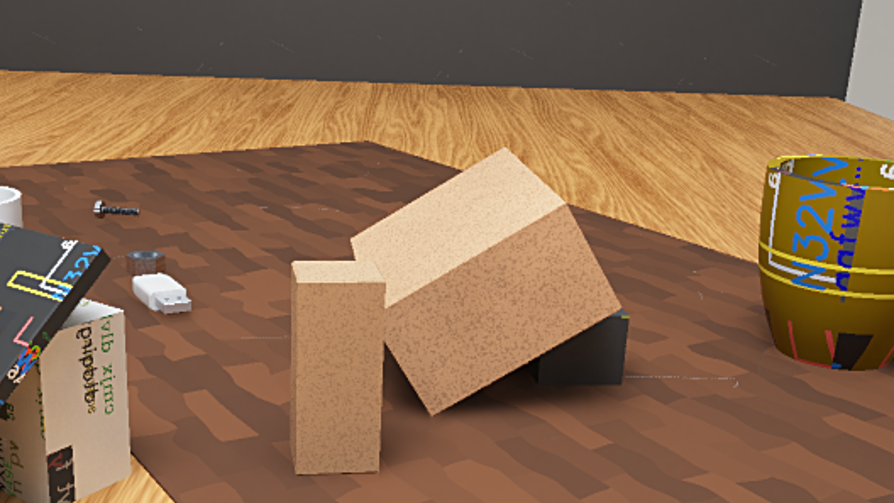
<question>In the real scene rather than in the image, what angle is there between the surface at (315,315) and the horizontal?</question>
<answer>Approx. 90 deg</answer>
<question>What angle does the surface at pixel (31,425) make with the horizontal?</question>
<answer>Approx. 90 deg</answer>
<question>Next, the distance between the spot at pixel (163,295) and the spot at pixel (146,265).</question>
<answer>Approx. 5.2 cm</answer>
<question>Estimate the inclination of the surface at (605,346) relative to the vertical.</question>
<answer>Approx. 0 deg</answer>
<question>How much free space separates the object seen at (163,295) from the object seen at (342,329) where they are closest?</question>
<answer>Approx. 13.7 cm</answer>
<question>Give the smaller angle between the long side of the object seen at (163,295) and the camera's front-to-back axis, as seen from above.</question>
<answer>Approx. 33 deg</answer>
